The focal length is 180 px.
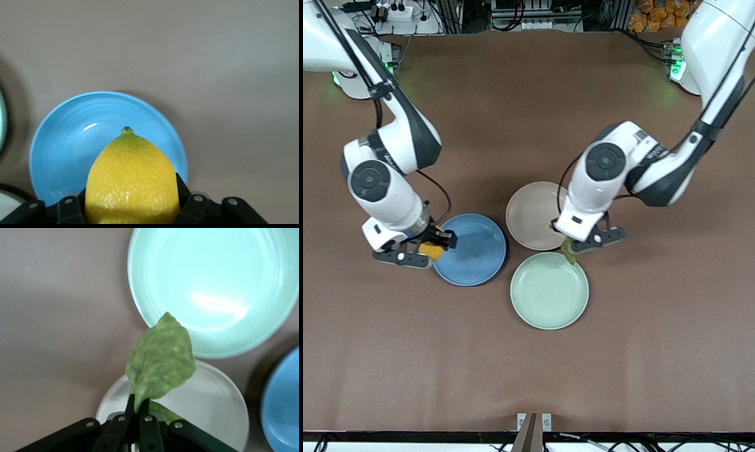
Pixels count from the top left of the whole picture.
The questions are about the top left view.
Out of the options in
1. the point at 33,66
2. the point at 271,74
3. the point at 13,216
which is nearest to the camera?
the point at 13,216

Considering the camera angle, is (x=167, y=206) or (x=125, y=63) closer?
(x=167, y=206)

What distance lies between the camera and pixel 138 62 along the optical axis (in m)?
0.23

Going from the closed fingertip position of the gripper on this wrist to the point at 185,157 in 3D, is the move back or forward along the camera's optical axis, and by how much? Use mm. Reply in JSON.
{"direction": "forward", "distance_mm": 68}

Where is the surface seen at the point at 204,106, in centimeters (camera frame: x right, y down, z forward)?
(7.0, -0.9, 23.5)

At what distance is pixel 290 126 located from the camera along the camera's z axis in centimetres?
23.0

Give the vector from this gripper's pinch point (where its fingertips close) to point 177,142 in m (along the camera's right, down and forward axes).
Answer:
(0.045, -0.022, 0.066)

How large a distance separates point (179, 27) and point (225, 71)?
0.08 metres

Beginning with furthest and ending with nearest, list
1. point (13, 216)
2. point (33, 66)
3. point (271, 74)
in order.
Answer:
point (33, 66) > point (271, 74) > point (13, 216)

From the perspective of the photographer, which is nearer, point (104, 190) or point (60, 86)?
point (104, 190)

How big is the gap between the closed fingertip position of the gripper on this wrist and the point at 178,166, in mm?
83

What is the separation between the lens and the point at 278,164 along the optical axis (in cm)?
23.7

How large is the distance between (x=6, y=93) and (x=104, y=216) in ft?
0.82

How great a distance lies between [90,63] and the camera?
23.9 cm

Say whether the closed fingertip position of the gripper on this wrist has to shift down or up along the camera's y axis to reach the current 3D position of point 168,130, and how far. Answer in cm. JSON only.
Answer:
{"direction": "up", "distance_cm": 3.7}

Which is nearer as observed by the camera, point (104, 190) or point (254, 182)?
point (104, 190)

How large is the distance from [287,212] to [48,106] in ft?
1.18

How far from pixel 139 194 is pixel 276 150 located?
0.707 feet

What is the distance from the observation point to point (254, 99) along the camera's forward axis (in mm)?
229

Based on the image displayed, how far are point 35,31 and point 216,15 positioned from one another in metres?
0.23

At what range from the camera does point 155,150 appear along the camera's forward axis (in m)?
0.13

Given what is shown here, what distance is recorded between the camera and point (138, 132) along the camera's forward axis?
23.2 centimetres

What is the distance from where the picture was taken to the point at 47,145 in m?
0.23

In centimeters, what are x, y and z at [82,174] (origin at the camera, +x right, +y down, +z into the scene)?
(-9.3, 8.4, 24.6)

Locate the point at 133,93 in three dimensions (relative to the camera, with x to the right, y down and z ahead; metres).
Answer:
(-0.022, -0.025, 0.239)

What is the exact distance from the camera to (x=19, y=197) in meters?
0.26

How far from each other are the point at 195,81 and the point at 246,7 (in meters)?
0.11
